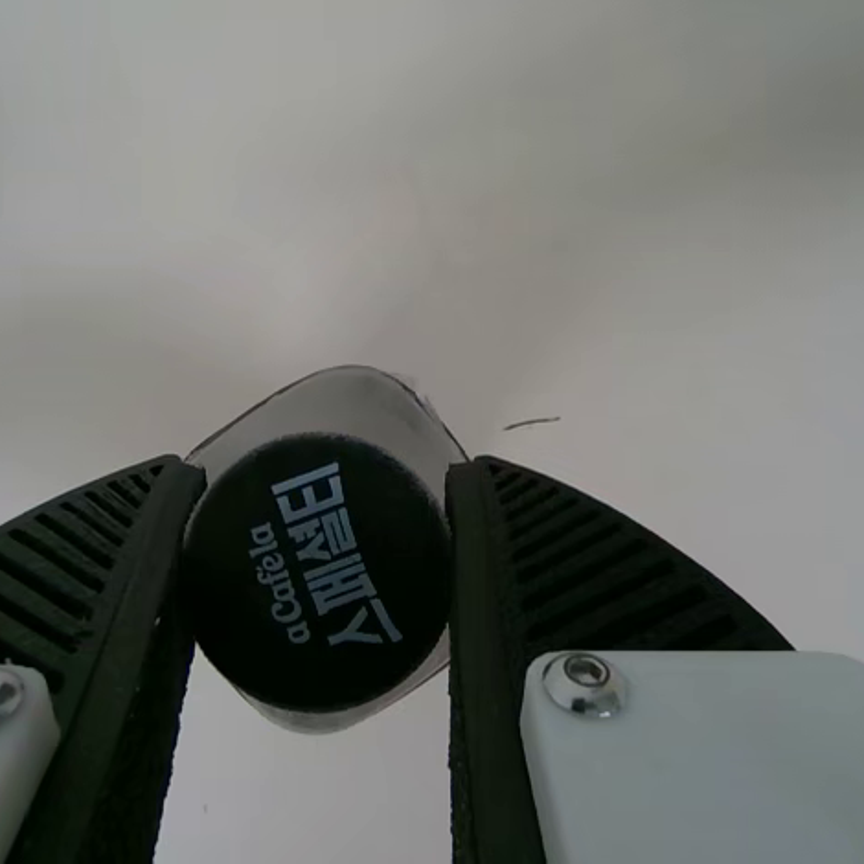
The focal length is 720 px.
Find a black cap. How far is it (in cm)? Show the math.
Location: (317, 546)
Edges: (317, 434), (317, 712)
Size in the image = 712 - 434 = 278 px
Actual size ≈ 4.1 cm
Distance from the camera = focal length · actual size / size in the image = 720 · 4.1 / 278 = 10.6 cm
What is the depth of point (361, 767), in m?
0.267
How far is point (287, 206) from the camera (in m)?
0.300
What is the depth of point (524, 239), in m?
0.299
